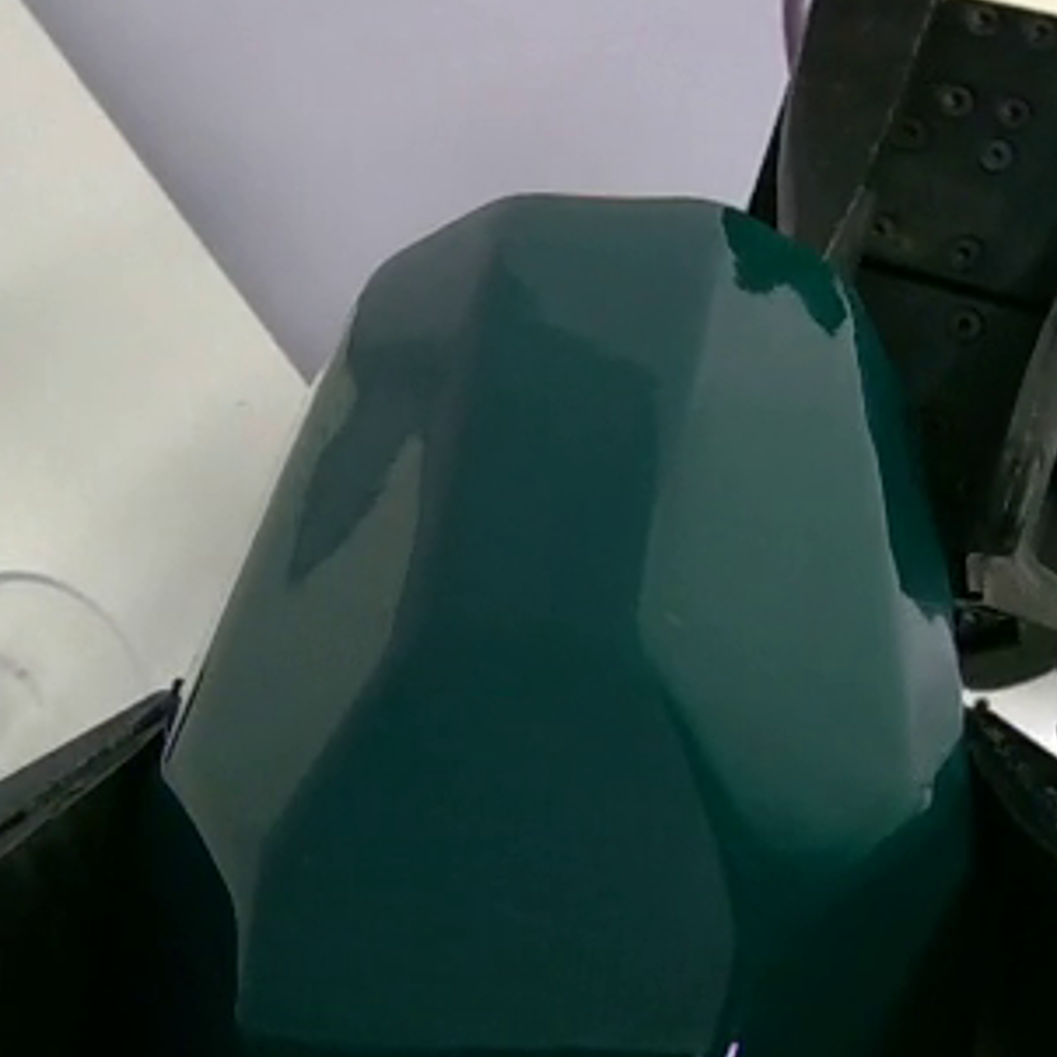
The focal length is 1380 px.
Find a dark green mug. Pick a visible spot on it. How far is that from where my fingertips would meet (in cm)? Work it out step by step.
Where the fingertips would meet: at (573, 728), depth ≈ 14.9 cm
Dark green mug: at (544, 1030), depth ≈ 9.3 cm
Forward = object depth - fingertip depth = 9.3 - 14.9 = -5.6 cm
Right of the fingertips ≈ 0.0 cm
Down from the fingertips ≈ 1.4 cm
Distance = sqrt(forward^2 + right^2 + down^2) = sqrt((-5.6)^2 + 0.0^2 + 1.4^2) = 5.8 cm
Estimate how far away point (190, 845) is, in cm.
10.7
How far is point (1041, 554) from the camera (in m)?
0.212
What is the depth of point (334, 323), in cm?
83.2
